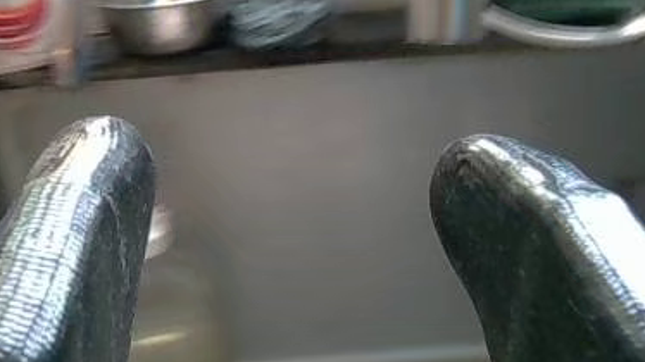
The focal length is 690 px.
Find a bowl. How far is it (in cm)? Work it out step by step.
Position in the image: (157, 16)
Endpoints: (106, 20), (227, 9)
Apparent size = sqrt((227 - 106)**2 + (20 - 9)**2) = 121 px
Real size ~ 7.1 cm
Distance = focal length * real size / apparent size = 690 * 7.1 / 121 = 40.5 cm
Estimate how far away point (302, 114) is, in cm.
41.1
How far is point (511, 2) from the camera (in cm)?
41.8
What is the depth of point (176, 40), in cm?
39.8
